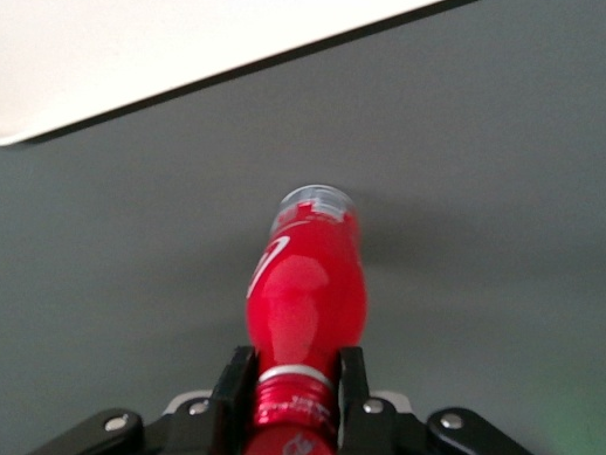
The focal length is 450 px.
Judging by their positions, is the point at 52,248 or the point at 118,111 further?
the point at 52,248

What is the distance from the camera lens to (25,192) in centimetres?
31.3

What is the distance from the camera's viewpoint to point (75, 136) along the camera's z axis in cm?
29.3

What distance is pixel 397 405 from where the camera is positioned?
118mm

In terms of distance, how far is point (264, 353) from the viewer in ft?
0.48

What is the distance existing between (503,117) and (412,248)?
0.314 feet

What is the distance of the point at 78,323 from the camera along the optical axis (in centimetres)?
34.8

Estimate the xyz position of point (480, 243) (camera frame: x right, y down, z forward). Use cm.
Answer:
(11.2, 1.0, 28.1)

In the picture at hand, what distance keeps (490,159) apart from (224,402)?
212mm

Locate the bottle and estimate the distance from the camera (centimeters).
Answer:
(302, 300), 15.9 centimeters

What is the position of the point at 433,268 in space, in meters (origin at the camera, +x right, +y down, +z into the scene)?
(0.085, 0.027, 0.291)

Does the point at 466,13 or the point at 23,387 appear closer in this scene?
the point at 466,13

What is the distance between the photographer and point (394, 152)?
26.8cm

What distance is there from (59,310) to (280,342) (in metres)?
0.27

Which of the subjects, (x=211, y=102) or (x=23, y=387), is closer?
(x=211, y=102)

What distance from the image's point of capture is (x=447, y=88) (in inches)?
9.86

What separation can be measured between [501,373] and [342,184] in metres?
0.18

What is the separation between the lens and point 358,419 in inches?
4.13
